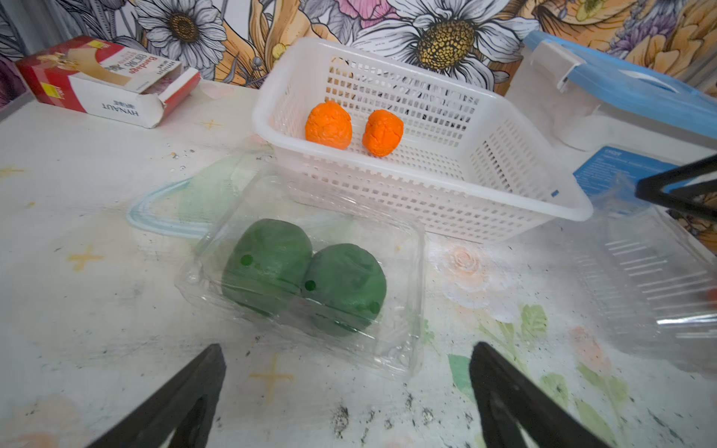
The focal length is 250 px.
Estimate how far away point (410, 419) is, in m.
0.193
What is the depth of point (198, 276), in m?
0.223
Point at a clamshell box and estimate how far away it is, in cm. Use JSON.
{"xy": [400, 271], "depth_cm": 27.3}
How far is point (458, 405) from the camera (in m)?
0.206
